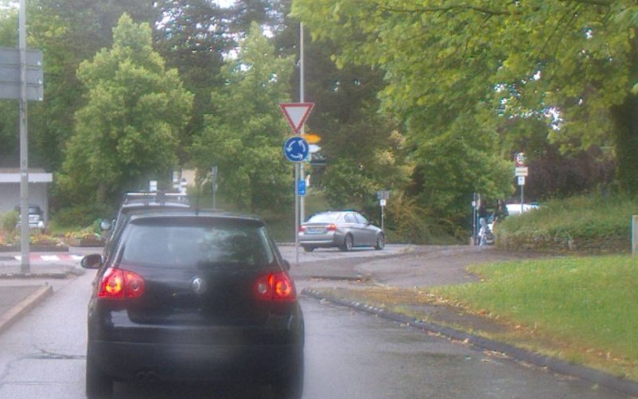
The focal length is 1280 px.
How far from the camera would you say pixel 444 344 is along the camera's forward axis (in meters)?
15.1

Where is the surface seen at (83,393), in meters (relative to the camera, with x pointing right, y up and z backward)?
(-1.91, -1.50, -10.31)

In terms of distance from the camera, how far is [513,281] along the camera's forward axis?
22054mm

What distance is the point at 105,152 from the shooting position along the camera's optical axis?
210 ft

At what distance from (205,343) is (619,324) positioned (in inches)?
254

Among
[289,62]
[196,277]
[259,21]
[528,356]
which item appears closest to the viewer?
[196,277]

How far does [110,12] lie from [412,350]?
5891 cm

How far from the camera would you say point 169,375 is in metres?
9.58

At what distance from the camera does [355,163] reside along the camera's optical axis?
7396 centimetres

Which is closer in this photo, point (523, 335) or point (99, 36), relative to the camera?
point (523, 335)

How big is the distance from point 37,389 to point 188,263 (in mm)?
2013

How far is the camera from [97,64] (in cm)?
6529

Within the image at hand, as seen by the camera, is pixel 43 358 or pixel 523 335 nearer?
pixel 43 358

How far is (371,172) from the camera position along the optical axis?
75.1 meters

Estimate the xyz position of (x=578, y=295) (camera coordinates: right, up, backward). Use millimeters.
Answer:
(3521, -1249, -18147)

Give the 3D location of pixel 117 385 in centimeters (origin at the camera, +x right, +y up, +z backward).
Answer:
(-153, -134, -966)

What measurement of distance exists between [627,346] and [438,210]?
217 ft

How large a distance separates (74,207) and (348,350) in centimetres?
6163

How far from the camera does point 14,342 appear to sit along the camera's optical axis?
14.0 meters

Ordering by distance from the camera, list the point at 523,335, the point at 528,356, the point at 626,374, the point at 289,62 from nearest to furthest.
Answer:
the point at 626,374, the point at 528,356, the point at 523,335, the point at 289,62

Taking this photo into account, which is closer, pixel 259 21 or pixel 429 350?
pixel 429 350

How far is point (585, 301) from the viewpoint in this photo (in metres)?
17.1

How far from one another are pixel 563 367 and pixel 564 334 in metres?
1.87
